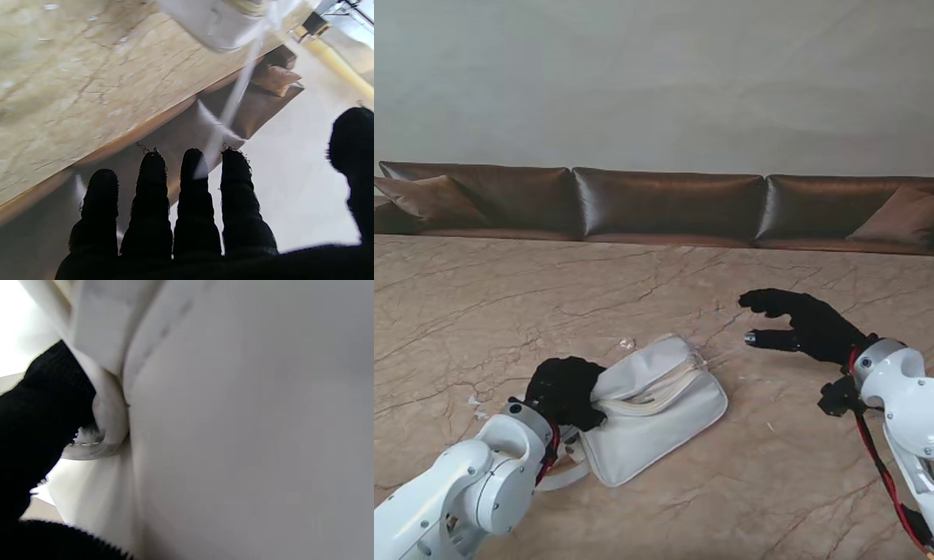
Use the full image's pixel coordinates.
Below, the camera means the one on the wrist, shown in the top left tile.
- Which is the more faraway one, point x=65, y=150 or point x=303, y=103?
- Point x=303, y=103
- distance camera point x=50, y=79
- 258 mm
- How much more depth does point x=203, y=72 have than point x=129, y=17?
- 308 mm
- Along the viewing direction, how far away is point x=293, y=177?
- 590 mm
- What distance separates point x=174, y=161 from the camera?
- 540 mm
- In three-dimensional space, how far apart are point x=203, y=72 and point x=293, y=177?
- 378 mm
